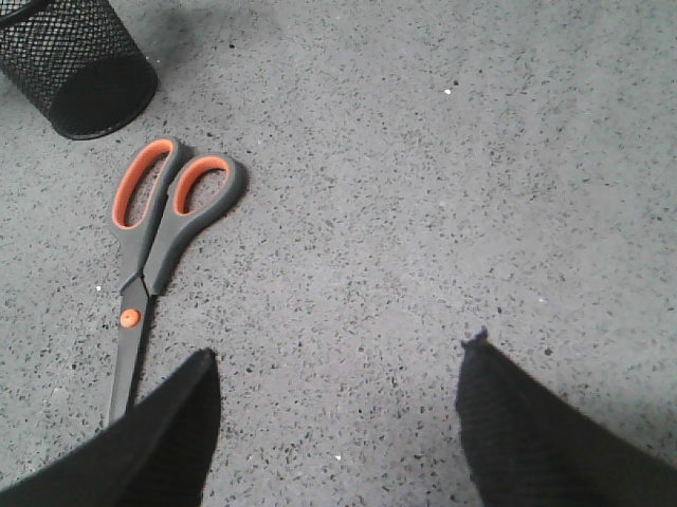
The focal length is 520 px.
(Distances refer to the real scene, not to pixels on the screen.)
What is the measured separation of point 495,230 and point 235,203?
0.150 m

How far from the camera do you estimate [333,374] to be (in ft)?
0.797

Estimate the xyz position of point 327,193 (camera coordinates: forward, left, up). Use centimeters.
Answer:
(29.9, 0.9, 2.8)

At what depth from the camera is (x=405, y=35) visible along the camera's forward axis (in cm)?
35.8

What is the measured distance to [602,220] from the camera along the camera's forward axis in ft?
0.842

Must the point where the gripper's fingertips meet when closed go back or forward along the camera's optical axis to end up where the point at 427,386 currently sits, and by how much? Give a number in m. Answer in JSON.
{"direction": "forward", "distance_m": 0.115}

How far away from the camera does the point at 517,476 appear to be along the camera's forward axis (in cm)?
8.4

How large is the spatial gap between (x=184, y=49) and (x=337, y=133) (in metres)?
0.160

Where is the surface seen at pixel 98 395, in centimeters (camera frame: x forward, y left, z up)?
(26.1, 12.2, -7.7)

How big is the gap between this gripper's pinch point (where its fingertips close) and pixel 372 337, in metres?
0.133

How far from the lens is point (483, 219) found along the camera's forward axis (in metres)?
0.270

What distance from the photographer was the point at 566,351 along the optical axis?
0.748ft

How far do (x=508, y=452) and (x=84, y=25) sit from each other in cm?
34.0

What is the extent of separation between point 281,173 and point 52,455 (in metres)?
0.187

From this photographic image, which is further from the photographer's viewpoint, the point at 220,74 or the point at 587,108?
the point at 220,74

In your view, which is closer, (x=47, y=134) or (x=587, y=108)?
(x=587, y=108)

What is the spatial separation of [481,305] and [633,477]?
7.25 inches

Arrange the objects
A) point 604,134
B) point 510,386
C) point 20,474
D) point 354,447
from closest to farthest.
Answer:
point 510,386 < point 354,447 < point 20,474 < point 604,134

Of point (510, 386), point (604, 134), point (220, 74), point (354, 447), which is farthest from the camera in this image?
point (220, 74)

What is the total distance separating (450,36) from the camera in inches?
13.69

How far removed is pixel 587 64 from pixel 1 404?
375 millimetres

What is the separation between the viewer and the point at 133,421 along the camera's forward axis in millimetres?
83

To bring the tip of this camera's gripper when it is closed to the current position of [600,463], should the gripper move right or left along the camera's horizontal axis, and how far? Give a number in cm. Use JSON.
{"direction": "right", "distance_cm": 3.3}

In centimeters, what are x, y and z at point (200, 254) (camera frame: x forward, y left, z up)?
(29.4, 8.1, -0.7)

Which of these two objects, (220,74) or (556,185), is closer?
(556,185)

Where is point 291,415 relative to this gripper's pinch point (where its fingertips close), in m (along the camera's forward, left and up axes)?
(0.120, 0.024, -0.047)

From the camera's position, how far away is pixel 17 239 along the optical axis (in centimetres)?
32.7
